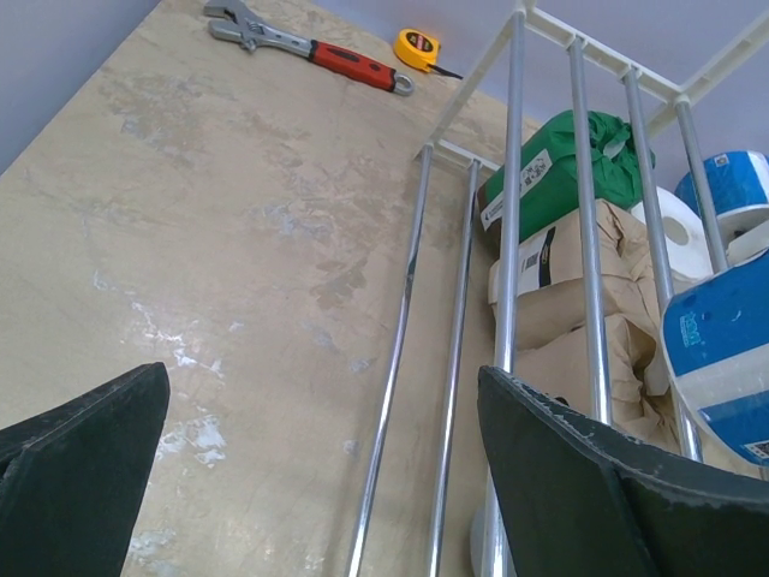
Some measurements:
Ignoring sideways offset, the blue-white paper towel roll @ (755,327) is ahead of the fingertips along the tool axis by 7.3 centimetres.
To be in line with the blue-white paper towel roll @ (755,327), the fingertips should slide 20.6 centimetres right.
